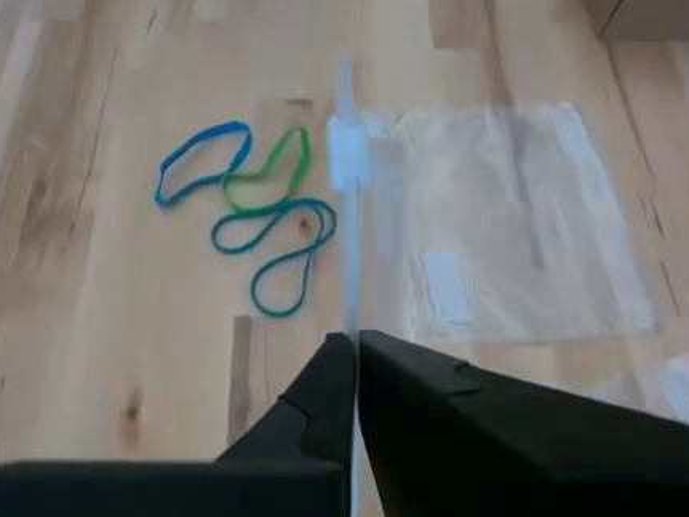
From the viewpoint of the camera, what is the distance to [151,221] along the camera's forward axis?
30.9 centimetres

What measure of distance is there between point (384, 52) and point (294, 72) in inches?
2.68

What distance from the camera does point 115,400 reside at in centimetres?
26.3

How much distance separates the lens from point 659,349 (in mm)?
299

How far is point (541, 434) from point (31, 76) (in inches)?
16.15

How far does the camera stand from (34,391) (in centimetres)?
26.2

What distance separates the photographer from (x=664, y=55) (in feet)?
1.30

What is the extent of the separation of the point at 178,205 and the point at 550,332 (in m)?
0.23

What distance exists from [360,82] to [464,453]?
13.25 inches

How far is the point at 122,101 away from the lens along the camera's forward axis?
1.134 ft

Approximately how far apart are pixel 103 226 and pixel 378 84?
0.21 meters

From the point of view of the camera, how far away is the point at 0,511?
0.112ft

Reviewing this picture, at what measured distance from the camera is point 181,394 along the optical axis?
26.8 centimetres

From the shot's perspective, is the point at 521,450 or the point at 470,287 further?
the point at 470,287

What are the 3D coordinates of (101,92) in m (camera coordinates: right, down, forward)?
(-0.170, -0.116, 0.348)

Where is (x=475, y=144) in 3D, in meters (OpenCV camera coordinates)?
(0.085, -0.075, 0.349)

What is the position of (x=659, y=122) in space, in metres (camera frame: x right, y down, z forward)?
(0.213, -0.092, 0.368)

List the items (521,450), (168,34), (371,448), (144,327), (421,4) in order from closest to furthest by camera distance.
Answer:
(521,450) → (371,448) → (144,327) → (168,34) → (421,4)

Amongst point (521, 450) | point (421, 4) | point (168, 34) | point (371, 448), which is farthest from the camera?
point (421, 4)

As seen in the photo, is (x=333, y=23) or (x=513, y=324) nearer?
(x=513, y=324)

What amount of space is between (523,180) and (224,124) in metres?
0.20

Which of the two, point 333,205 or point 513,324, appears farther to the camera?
point 333,205

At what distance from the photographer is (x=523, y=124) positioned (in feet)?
1.18
